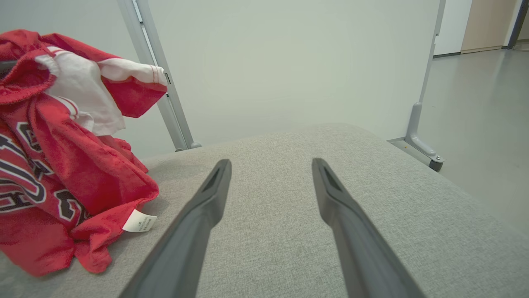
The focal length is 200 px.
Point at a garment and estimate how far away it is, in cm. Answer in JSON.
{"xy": [62, 165], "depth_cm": 21.6}
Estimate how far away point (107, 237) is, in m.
0.219
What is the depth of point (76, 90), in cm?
22.2
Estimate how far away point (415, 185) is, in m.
0.280
